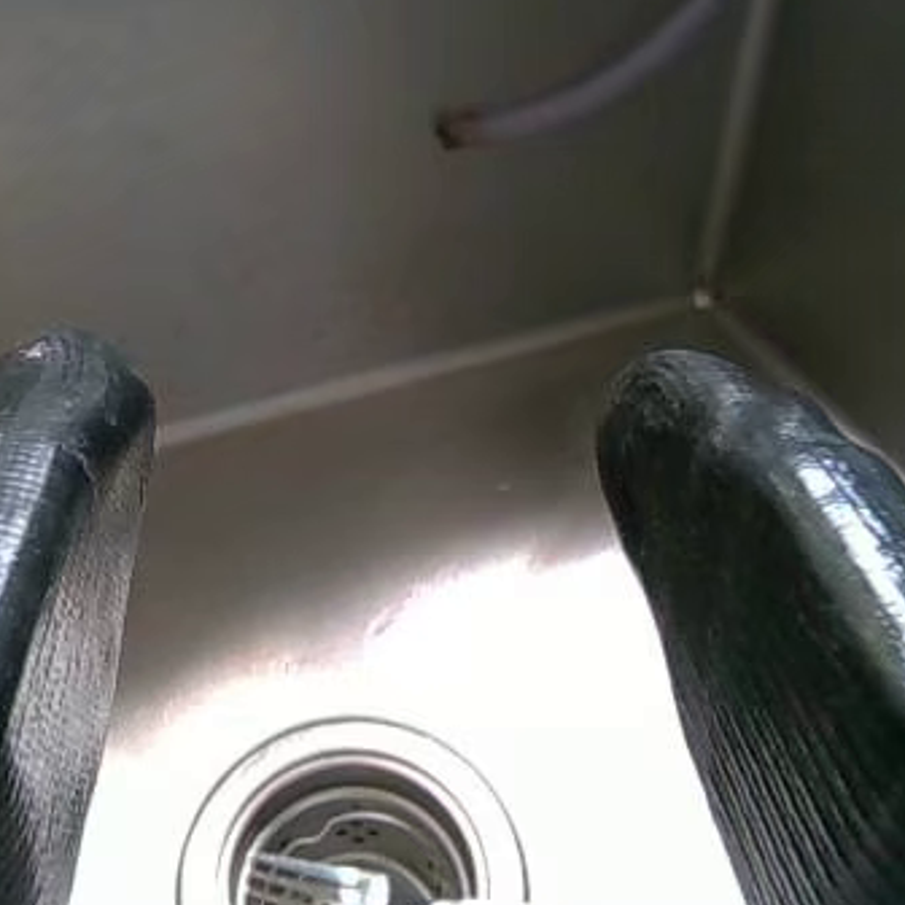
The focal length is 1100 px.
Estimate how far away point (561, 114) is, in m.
0.44
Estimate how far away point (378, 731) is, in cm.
37.1
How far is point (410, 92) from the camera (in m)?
0.41
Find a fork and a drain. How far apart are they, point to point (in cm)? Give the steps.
Fork: at (308, 898), depth ≈ 33.0 cm
Drain: at (367, 795), depth ≈ 35.5 cm
Difference across the image ≈ 2.9 cm
Depth difference = 35.5 − 33.0 = 2.5 cm
Total distance = √(difference across the image² + depth difference²) = √(2.9² + 2.5²) = 3.8 cm
